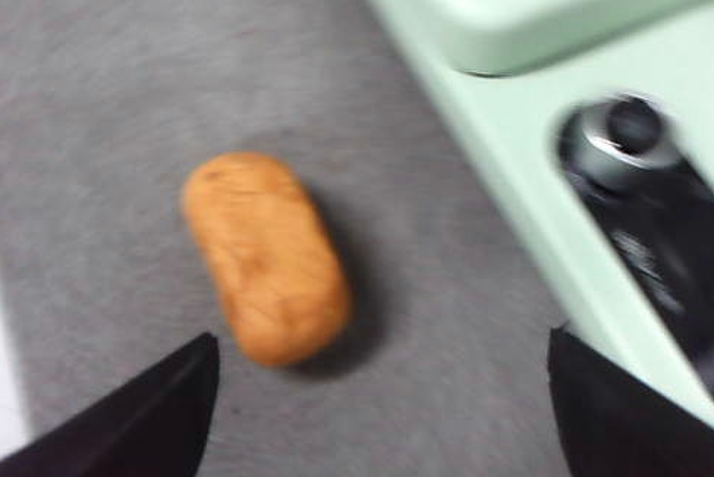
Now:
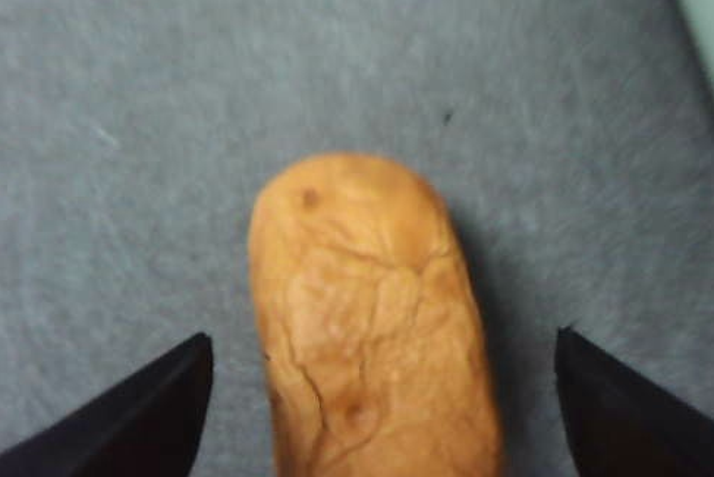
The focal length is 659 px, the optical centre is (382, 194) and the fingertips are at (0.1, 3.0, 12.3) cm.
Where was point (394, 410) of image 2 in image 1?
[277, 256]
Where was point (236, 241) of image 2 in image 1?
[177, 229]
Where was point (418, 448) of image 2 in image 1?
[293, 270]
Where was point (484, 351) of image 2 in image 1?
[321, 223]
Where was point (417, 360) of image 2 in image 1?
[283, 231]
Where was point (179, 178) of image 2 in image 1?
[132, 201]
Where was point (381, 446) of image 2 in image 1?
[274, 274]
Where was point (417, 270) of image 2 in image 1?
[274, 191]
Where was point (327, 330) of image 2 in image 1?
[235, 229]
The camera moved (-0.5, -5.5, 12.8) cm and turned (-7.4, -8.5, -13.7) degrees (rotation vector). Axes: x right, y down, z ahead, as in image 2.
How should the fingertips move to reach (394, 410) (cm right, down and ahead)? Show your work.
Match in image 1: (277, 256)
Lens distortion: small
Corrected for the turn = (277, 256) rotated by (7.4, 8.5, 13.7) degrees = (374, 156)
Disparity in y = 156 - 410 = -254 px
Pixels from centre = 156 - 194 = -38 px
Depth = (focal length * move down - pixels from centre * move ahead) / disparity = (659 * (-5.5) - (-38) * 12.8) / (-254) = (-3624.5 - (-486.4)) / (-254) = -3138.1 / (-254) = 12.4 cm
Right of the camera = (x - centre x) * depth / focal length = (394 - 382) * 12.4 / 659 = 0.2 cm
Down from the camera = (y - centre y) * depth / focal length = (410 - 194) * 12.4 / 659 = 4.1 cm
From the fingertips = (right, down, depth) - fingertips = (0.2, 4.1, 12.4) - (0.1, 3.0, 12.3) = (0.1, 1.1, 0.1) cm
Would the fingertips close on that exact spot? yes
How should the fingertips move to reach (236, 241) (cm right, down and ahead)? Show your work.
Match in image 1: (177, 229)
Lens distortion: small
Corrected for the turn = (177, 229) rotated by (7.4, 8.5, 13.7) degrees = (286, 108)
Disparity in y = 108 - 241 = -133 px
Pixels from centre = 108 - 194 = -86 px
Depth = (focal length * move down - pixels from centre * move ahead) / disparity = (659 * (-5.5) - (-86) * 12.8) / (-133) = (-3624.5 - (-1100.8)) / (-133) = -2523.7 / (-133) = 19.0 cm
Right of the camera = (x - centre x) * depth / focal length = (236 - 382) * 19.0 / 659 = -4.2 cm
Down from the camera = (y - centre y) * depth / focal length = (241 - 194) * 19.0 / 659 = 1.4 cm
From the fingertips = (right, down, depth) - fingertips = (-4.2, 1.4, 19.0) - (0.1, 3.0, 12.3) = (-4.3, -1.6, 6.7) cm
Would the fingertips close on that exact spot? no
